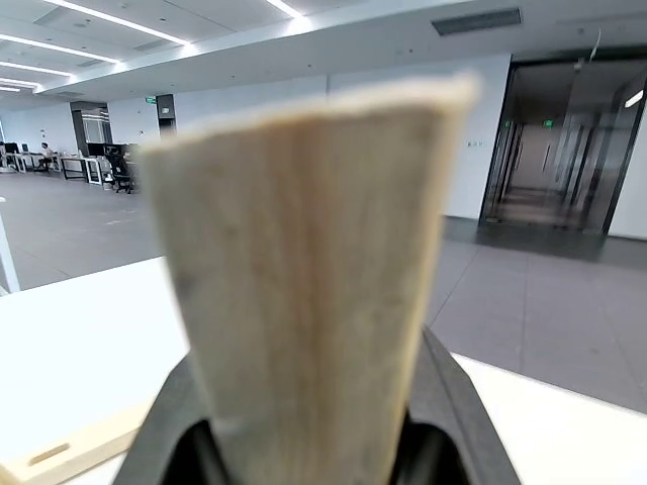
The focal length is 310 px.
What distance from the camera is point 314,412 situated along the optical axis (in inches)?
2.38

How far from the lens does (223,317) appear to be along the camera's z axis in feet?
0.171

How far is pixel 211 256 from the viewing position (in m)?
0.050

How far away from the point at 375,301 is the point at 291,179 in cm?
2.4

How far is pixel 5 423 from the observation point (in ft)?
0.971

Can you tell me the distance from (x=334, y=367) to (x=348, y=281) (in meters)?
0.017

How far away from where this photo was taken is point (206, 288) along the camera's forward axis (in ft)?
0.167

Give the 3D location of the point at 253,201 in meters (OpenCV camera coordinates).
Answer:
(-0.011, -0.009, 0.048)

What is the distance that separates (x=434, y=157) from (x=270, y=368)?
0.146ft

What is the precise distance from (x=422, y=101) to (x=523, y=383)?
1.470ft

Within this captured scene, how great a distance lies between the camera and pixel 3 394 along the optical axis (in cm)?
33.3

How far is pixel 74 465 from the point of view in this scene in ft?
0.859

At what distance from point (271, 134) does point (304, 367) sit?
39mm

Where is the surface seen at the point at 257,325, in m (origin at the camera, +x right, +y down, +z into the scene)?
(-0.011, 0.011, 0.052)

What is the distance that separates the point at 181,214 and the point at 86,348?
0.495m

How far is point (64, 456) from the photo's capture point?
26.9 centimetres

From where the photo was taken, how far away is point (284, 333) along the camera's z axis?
53 millimetres

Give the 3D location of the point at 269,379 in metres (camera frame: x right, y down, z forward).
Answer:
(-0.010, 0.022, 0.056)
